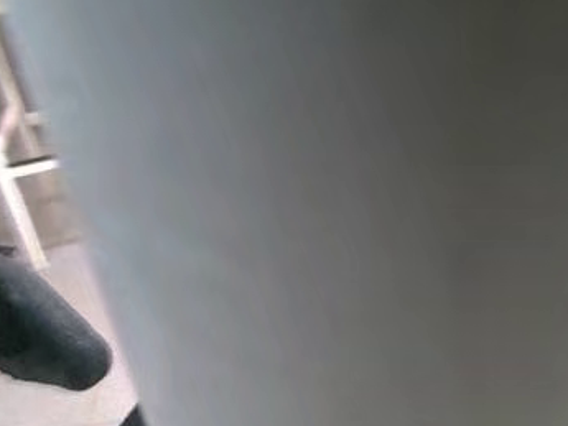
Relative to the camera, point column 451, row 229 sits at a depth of 45 millimetres.
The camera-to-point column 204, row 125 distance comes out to 47 millimetres.
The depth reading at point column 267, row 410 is 56 millimetres.
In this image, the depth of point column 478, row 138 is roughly 42 millimetres.
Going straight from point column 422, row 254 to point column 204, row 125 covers 17 millimetres.
